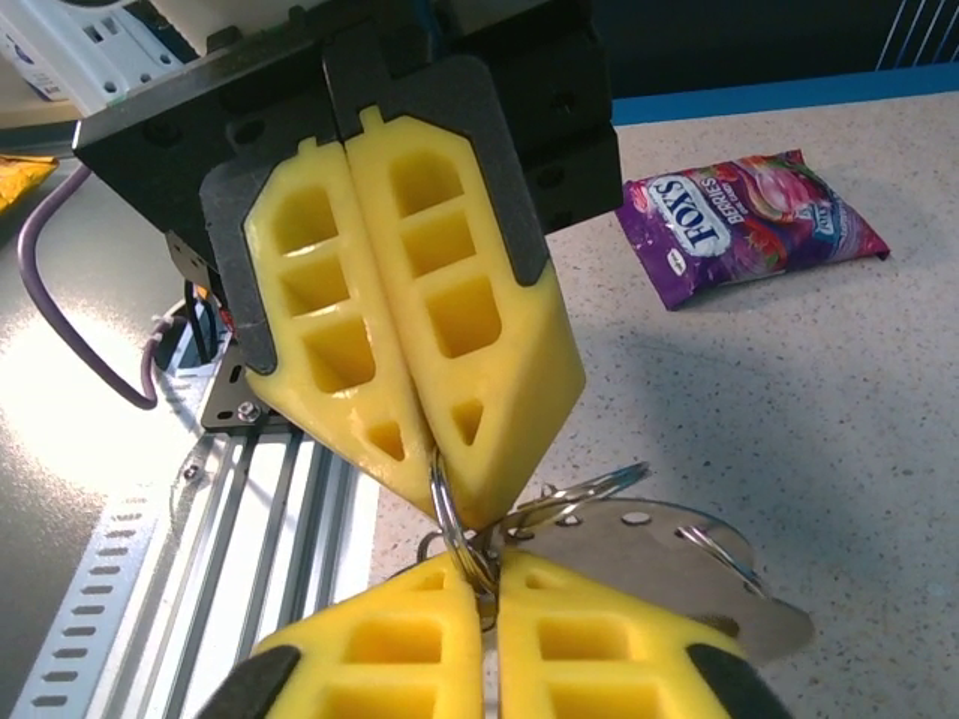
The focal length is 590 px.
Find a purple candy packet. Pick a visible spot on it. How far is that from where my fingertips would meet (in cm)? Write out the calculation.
Where the fingertips would meet: pixel (490, 583), depth ≈ 9.3 cm
Purple candy packet: pixel (751, 217), depth ≈ 42.2 cm
Forward = object depth - fingertip depth = 42.2 - 9.3 = 32.9 cm
Right of the fingertips ≈ 19.4 cm
Down from the fingertips ≈ -14.1 cm
Total distance = sqrt(forward^2 + right^2 + down^2) = sqrt(32.9^2 + 19.4^2 + (-14.1)^2) = 40.7 cm
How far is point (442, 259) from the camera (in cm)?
9.6
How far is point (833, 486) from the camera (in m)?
0.317
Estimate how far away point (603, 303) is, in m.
0.425
